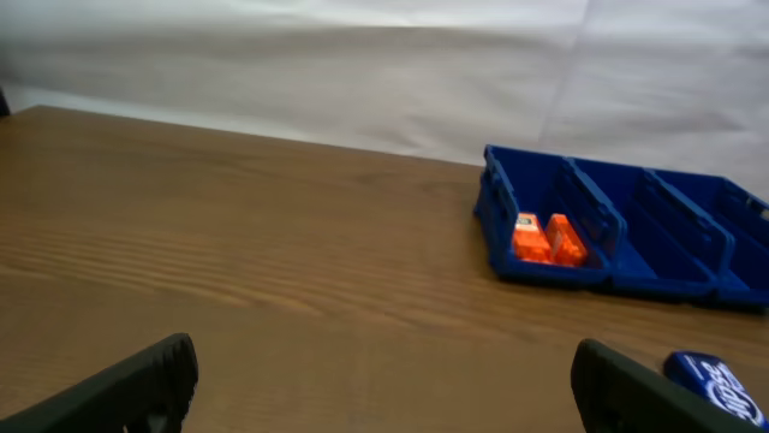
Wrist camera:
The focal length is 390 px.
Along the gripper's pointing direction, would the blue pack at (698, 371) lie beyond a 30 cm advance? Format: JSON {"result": false}
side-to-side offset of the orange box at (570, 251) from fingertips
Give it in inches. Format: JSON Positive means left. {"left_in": -6.6}
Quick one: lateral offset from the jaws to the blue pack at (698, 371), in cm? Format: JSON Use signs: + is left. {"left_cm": -22.5}
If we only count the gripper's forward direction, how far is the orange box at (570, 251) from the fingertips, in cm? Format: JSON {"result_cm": 25.4}
